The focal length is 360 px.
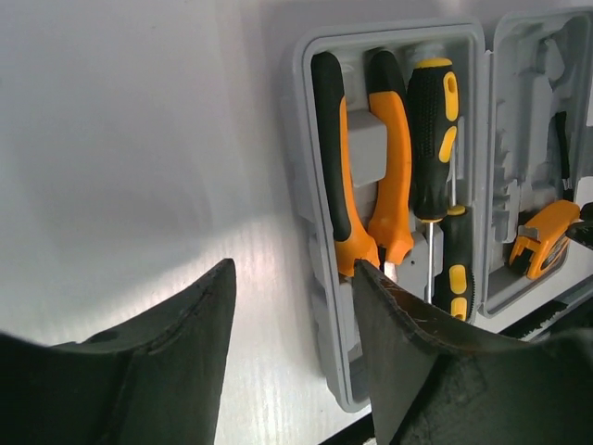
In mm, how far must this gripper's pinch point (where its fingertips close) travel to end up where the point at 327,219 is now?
32

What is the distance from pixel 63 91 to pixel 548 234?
0.973 feet

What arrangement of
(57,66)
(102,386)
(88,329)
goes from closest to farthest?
(102,386) < (57,66) < (88,329)

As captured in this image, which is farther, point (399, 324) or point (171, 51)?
point (171, 51)

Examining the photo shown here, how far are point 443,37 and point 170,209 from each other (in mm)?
156

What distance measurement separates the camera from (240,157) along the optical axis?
0.527 feet

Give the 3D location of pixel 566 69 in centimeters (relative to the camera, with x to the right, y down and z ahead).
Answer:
(19.6, -11.2, 26.1)

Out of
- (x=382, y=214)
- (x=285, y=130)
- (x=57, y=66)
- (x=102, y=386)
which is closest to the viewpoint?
(x=102, y=386)

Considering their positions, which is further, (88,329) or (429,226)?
(429,226)

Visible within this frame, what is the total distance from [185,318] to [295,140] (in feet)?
0.326

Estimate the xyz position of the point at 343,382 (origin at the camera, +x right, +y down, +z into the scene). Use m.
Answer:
(0.025, 0.091, 0.206)

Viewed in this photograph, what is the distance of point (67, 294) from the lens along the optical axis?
0.447 feet

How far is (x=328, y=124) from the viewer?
158 mm

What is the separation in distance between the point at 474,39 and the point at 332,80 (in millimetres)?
87

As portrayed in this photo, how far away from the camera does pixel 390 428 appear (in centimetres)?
9.2

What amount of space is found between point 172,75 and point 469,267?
201 mm

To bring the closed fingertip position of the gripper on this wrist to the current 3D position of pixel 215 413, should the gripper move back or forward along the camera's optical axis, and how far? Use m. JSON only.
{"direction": "back", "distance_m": 0.035}

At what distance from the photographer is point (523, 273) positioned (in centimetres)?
27.8

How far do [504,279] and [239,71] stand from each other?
250mm

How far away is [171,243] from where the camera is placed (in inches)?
6.04

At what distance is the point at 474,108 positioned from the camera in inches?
7.87

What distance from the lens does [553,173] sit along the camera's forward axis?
0.289 meters

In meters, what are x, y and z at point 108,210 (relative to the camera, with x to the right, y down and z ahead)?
(-0.073, -0.005, 0.138)

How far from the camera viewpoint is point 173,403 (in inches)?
2.99

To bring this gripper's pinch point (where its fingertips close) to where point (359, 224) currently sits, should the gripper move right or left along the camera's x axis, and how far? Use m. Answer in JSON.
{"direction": "right", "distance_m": 0.032}

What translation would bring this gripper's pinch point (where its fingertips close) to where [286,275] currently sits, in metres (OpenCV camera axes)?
(-0.004, 0.009, 0.040)
